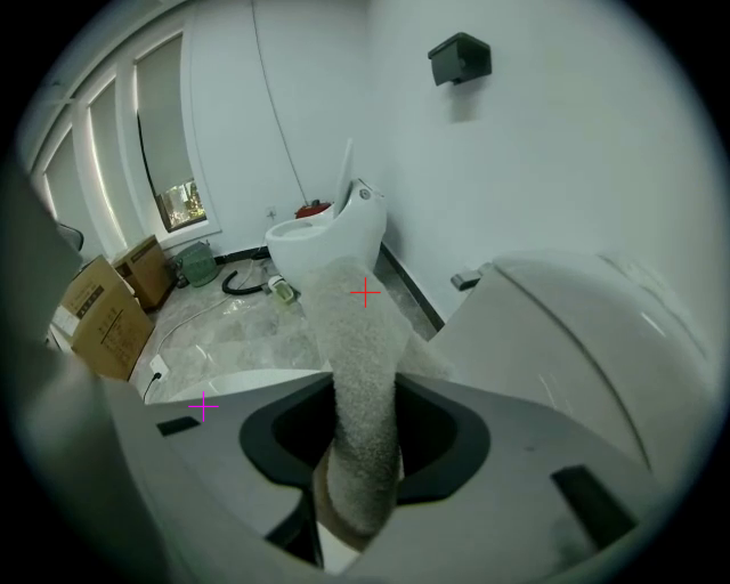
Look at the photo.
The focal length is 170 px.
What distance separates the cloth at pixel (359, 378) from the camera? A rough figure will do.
Around 0.08 meters
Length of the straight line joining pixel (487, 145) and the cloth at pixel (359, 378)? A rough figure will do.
Around 0.63 meters
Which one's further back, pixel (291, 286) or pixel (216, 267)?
Pixel (216, 267)
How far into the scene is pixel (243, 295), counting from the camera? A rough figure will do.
Around 1.07 meters
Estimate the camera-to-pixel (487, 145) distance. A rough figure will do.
Around 0.34 meters
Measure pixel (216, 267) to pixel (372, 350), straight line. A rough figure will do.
Around 1.87 meters
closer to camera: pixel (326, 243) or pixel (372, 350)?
Pixel (372, 350)
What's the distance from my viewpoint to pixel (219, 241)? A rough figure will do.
Around 1.37 meters
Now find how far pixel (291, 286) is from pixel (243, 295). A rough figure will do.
Around 0.42 meters
